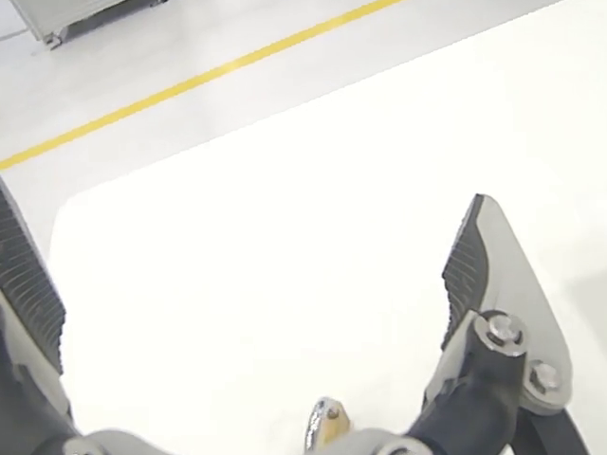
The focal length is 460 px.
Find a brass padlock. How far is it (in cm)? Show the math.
Location: (327, 418)
Opposite edges: (305, 434), (344, 409)
Apparent size = sqrt((344 - 305)^2 + (434 - 409)^2) = 46 px
Physical size: about 2.7 cm
Depth = focal length * physical size / apparent size = 460 * 2.7 / 46 = 27.0 cm
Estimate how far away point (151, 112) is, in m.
2.016
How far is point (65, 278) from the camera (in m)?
0.443
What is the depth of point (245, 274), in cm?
38.3
